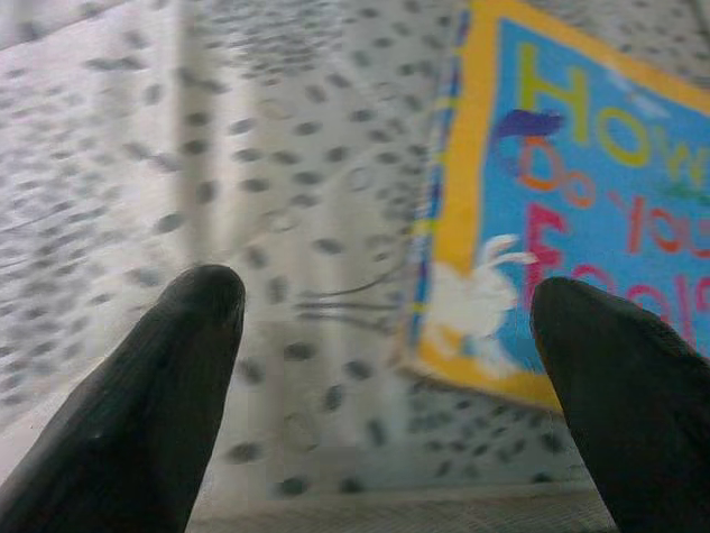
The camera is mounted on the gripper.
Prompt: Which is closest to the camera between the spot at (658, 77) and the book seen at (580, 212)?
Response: From the camera's viewpoint, the closer of the spot at (658, 77) and the book seen at (580, 212) is the book seen at (580, 212).

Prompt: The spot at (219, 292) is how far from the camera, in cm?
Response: The range from the camera to the spot at (219, 292) is 8.7 centimeters.

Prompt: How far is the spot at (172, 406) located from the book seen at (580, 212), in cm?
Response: Going straight from the spot at (172, 406) to the book seen at (580, 212) covers 16.0 centimeters.

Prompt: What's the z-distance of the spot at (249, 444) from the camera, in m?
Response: The z-distance from the camera to the spot at (249, 444) is 0.122 meters.

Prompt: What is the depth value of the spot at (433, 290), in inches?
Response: Along the camera's viewing axis, the spot at (433, 290) is 5.8 inches out.

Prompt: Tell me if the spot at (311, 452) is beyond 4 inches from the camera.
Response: Yes.

